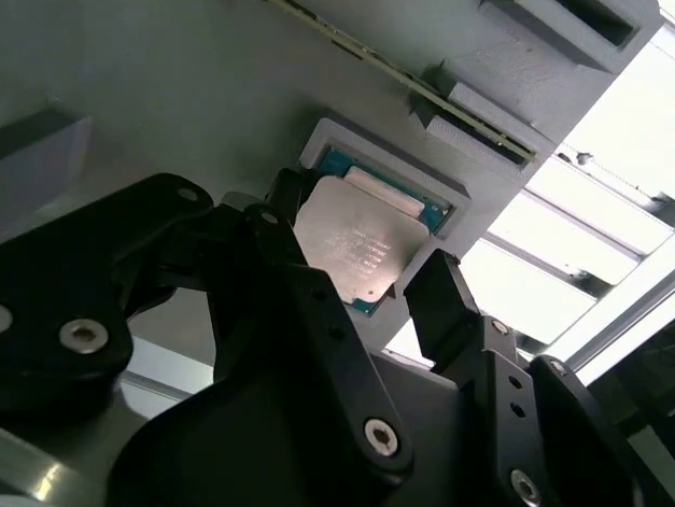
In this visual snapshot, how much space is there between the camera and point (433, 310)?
0.132 m

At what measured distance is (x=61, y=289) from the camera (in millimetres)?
64

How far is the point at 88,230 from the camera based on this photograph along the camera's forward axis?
0.255 feet

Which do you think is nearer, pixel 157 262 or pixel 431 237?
pixel 157 262

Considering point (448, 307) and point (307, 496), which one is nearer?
point (307, 496)

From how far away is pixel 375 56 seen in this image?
0.382 ft

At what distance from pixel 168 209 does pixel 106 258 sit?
2.3 cm

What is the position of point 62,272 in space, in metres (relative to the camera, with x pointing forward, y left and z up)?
(0.067, 0.044, -0.003)

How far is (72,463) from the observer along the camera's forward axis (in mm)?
53

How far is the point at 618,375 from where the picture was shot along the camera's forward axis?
1236 mm

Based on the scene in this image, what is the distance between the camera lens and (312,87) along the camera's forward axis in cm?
13.5

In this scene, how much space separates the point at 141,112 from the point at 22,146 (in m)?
0.037

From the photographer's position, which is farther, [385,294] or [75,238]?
[385,294]

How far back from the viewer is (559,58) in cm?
12.7

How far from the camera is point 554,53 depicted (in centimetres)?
12.7

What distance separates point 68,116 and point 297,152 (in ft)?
0.253

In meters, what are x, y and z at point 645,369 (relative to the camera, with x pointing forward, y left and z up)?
(1.326, -0.965, -0.364)

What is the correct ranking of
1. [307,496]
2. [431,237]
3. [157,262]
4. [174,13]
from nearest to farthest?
[307,496] < [157,262] < [174,13] < [431,237]

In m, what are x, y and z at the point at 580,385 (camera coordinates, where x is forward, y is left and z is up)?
(0.107, -0.062, -0.034)

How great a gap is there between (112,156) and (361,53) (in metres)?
0.097

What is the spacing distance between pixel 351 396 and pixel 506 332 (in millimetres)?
70

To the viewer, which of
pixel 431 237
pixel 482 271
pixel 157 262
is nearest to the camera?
pixel 157 262

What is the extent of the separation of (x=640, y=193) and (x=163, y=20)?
0.177m
